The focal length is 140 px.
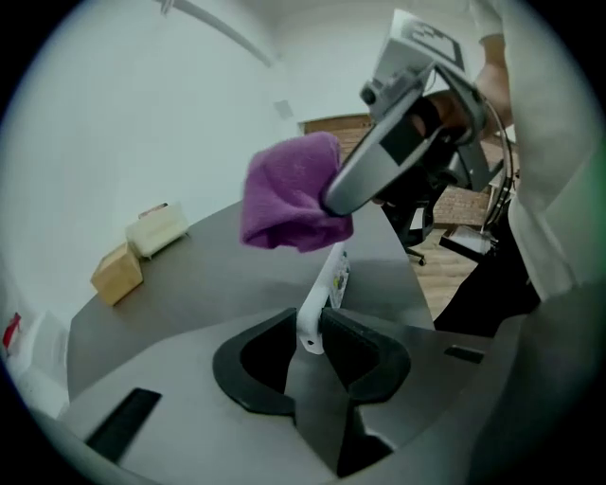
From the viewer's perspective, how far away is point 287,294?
0.186 metres

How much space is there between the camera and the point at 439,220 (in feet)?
4.661

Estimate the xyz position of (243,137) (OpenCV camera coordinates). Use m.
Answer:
(-0.441, -0.721, 0.832)

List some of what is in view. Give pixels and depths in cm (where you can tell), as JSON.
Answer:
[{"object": "purple cloth", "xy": [287, 191], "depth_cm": 10.0}, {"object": "white remote", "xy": [330, 279]}, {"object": "remote control", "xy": [316, 307], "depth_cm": 8.3}]

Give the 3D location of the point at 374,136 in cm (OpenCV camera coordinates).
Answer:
(4.6, -7.0, 7.9)

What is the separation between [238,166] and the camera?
0.826 m

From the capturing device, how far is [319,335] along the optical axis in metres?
0.077

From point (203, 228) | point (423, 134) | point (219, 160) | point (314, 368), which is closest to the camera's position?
point (423, 134)

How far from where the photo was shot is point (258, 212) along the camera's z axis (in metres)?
0.096

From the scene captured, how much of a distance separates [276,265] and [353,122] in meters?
1.865

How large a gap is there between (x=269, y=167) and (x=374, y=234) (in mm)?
265

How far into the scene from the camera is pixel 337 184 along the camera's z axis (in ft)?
0.311

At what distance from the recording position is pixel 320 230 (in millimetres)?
108

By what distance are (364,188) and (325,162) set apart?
0.035 meters

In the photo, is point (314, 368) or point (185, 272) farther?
point (185, 272)

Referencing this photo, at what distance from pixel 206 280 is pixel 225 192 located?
0.709 m

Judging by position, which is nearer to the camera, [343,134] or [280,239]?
[280,239]

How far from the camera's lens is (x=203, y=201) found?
0.623 metres
